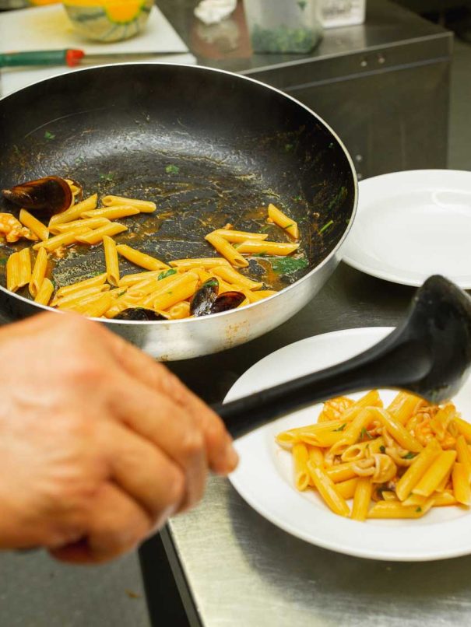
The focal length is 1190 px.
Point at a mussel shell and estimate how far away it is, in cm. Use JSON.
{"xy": [138, 314], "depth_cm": 114.5}
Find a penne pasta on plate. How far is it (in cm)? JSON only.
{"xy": [383, 457], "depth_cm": 103.3}
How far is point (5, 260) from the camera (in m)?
1.285
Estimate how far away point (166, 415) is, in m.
0.794
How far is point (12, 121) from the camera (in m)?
1.448
